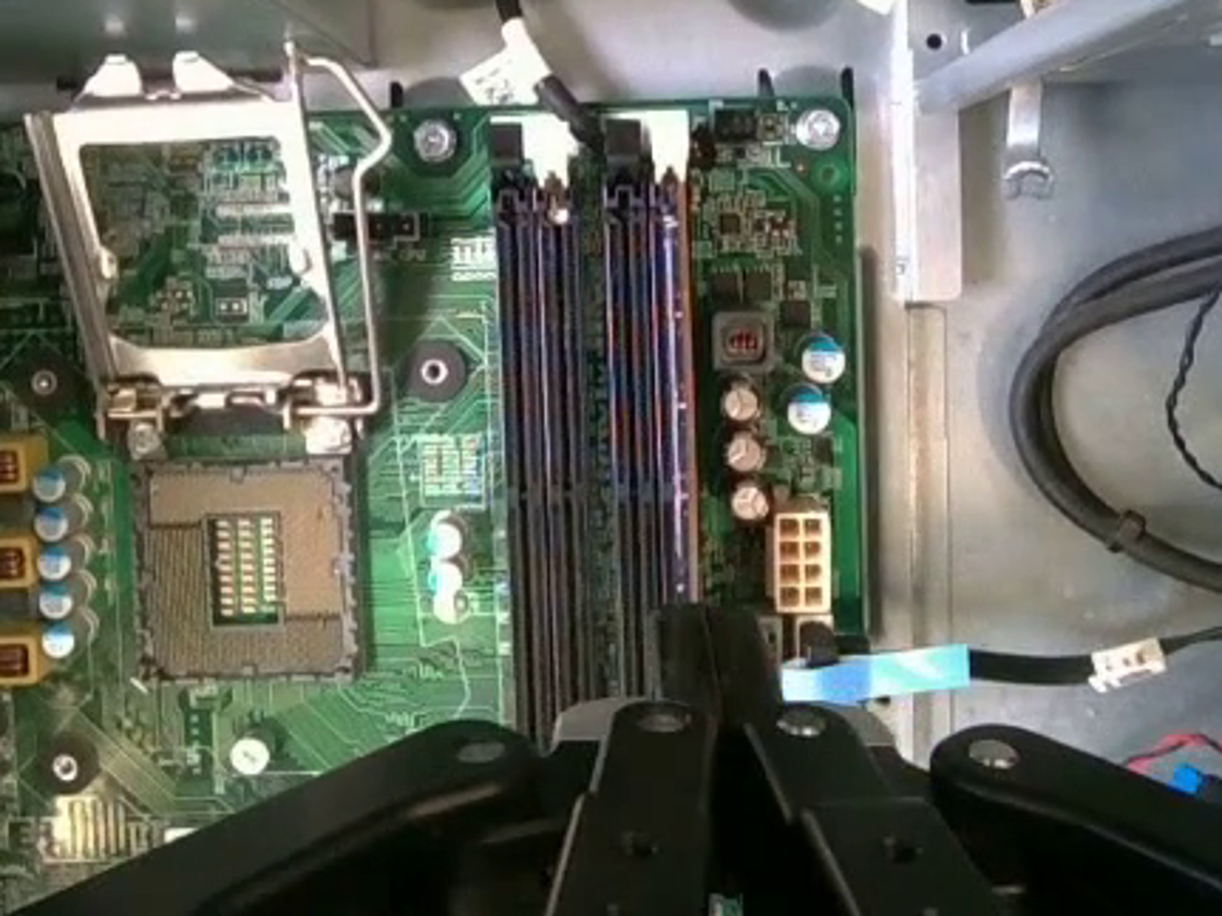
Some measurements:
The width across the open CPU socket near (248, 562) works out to 4 centimetres.
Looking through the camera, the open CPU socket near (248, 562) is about 21 centimetres away.
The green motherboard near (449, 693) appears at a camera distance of 22 centimetres.
